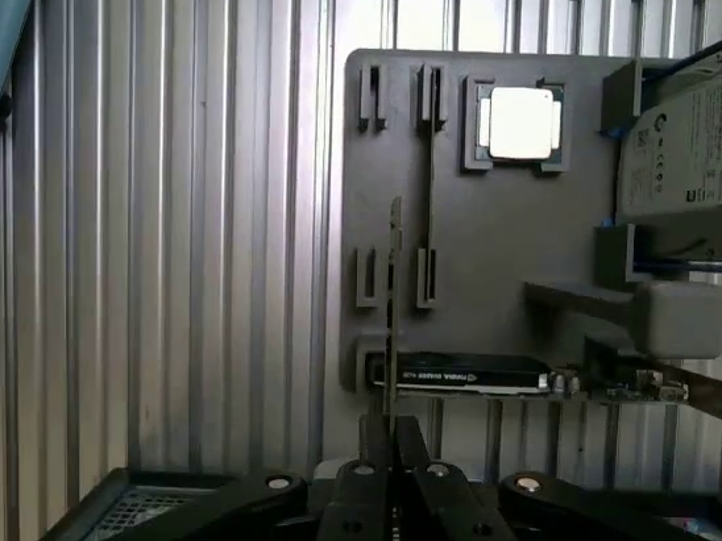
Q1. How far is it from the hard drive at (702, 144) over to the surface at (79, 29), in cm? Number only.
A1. 36.2

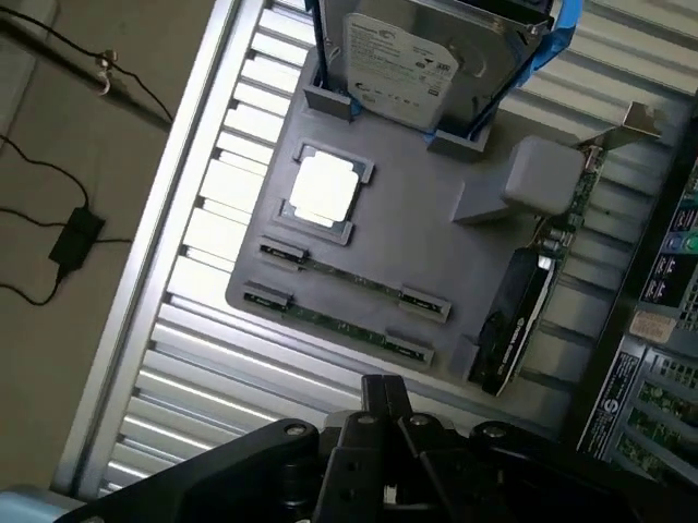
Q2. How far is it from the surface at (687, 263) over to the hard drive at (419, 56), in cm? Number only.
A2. 22.2

